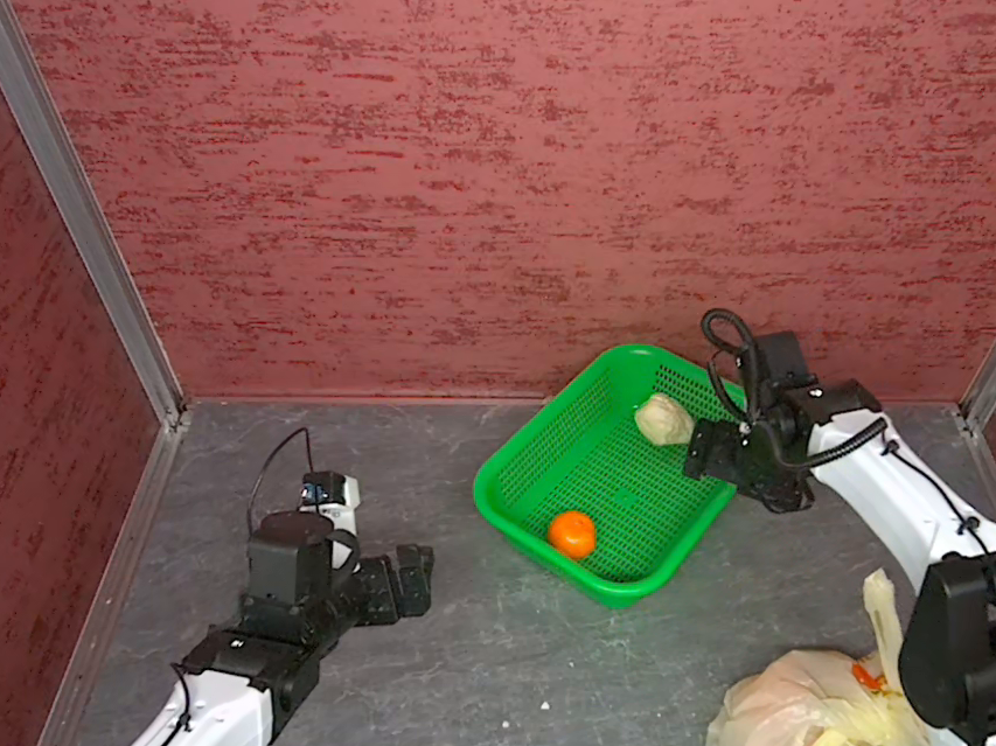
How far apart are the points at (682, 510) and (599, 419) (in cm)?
17.8
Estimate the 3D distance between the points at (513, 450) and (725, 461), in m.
0.28
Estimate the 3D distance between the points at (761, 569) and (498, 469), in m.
0.36
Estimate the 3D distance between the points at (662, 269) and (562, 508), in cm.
33.5
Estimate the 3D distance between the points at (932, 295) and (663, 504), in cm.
45.6
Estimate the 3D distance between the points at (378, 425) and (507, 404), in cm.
19.2
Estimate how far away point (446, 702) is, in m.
0.94
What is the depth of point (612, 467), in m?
1.16
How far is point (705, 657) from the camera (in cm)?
98.4
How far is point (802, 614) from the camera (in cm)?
101.6
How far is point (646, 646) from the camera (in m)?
0.99
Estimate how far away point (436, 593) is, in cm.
103.6
